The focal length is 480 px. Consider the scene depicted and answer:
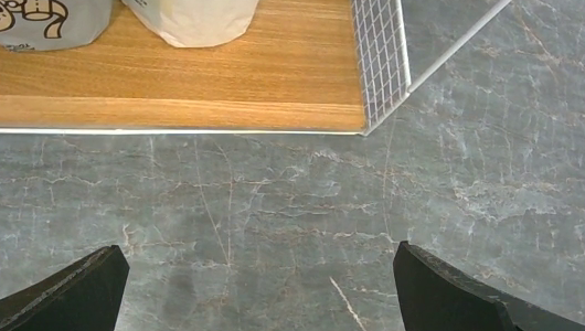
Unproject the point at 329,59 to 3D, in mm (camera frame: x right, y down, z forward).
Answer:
(29, -84, 387)

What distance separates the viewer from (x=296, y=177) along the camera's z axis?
1.191 ft

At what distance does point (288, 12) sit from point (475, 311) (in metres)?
0.34

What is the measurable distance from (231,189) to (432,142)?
0.17 m

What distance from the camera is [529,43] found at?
467mm

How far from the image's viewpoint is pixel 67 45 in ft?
1.06

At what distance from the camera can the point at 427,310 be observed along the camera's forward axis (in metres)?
0.12

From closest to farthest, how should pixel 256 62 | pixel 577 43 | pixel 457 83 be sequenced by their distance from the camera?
1. pixel 256 62
2. pixel 457 83
3. pixel 577 43

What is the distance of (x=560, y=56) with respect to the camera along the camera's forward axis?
0.47m

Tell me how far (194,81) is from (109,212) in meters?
0.11

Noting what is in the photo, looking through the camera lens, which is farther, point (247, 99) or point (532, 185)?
point (532, 185)

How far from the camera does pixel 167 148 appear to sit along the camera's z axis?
13.49 inches

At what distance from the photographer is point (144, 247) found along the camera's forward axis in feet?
1.04

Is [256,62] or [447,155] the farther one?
[447,155]

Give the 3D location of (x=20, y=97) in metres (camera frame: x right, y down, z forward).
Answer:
(-0.184, -0.046, 0.314)

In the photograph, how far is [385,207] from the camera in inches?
14.78

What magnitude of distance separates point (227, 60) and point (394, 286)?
212 mm

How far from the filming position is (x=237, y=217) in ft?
1.12

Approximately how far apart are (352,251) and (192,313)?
4.96 inches

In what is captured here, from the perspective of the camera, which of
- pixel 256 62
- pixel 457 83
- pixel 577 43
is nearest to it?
pixel 256 62

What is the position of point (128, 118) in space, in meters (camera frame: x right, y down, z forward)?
(-0.116, -0.033, 0.333)

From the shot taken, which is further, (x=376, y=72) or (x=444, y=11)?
(x=444, y=11)

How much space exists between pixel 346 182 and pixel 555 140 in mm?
209
